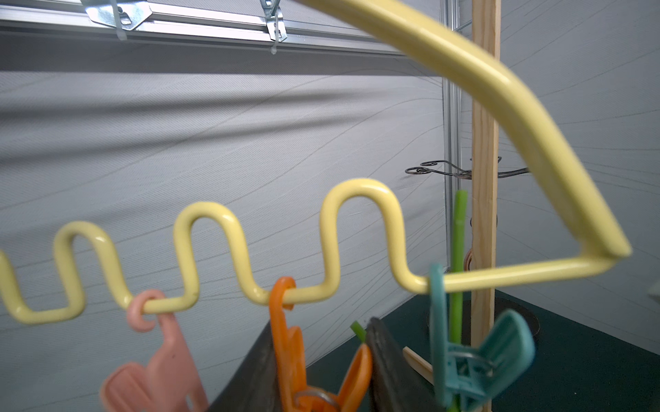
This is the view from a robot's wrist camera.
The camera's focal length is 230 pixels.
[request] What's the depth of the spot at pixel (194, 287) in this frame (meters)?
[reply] Approximately 0.096 meters.
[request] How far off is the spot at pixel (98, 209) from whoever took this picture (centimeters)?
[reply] Around 29.4 centimeters.
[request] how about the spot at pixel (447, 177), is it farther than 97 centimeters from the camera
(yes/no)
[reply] No.
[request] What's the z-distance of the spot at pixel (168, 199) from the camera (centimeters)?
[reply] I'd say 33.1 centimeters.
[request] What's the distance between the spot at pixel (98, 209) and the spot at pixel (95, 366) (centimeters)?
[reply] Roughly 20.2 centimeters.
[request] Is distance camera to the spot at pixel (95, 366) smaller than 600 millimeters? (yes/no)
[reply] Yes.
